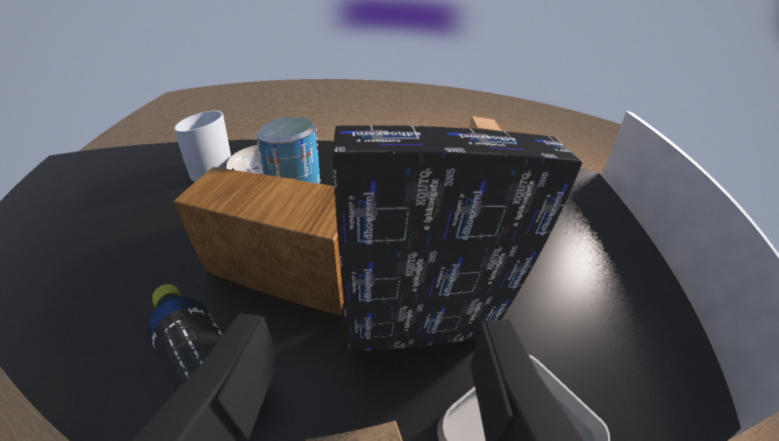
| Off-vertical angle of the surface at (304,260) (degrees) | 0 degrees |
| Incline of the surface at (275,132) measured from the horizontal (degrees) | 1 degree |
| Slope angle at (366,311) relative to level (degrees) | 90 degrees |
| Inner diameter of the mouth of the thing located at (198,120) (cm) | 8 cm |
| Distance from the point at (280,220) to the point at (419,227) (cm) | 12 cm |
